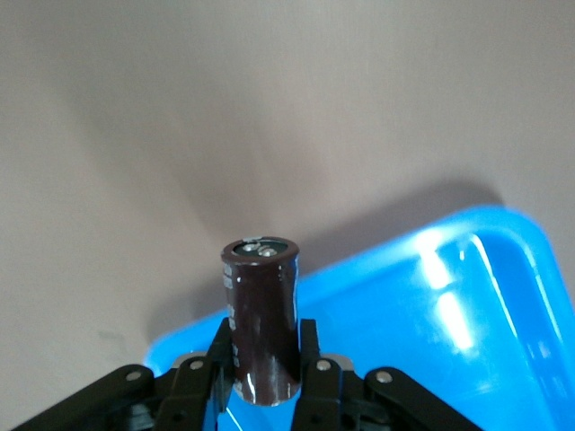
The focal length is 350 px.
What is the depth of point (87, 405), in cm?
9.5
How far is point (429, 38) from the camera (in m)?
0.190
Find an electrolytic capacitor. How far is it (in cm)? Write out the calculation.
Position in the image: (260, 319)
Edge pixels: (259, 237), (262, 405)
Apparent span = sqrt((262 - 259)**2 + (405 - 237)**2) = 168 px
Real span ~ 6.5 cm
Depth = focal length * real span / apparent span = 350 * 6.5 / 168 = 13.5 cm
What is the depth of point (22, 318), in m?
0.267
